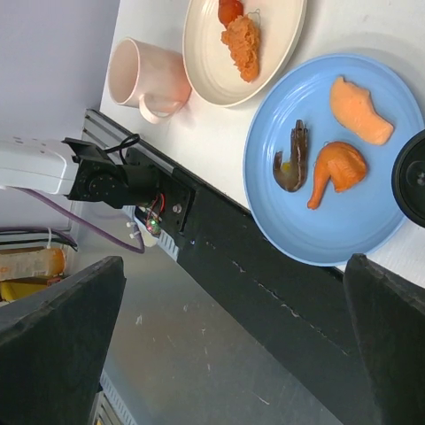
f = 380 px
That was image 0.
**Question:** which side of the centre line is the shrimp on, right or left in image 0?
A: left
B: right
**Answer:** B

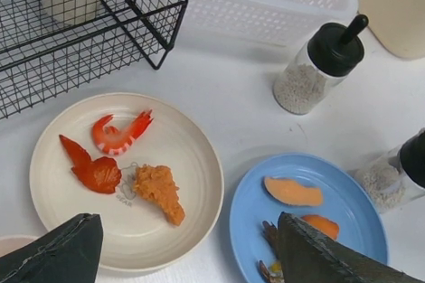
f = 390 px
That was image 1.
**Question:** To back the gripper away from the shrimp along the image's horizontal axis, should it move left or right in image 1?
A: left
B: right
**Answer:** B

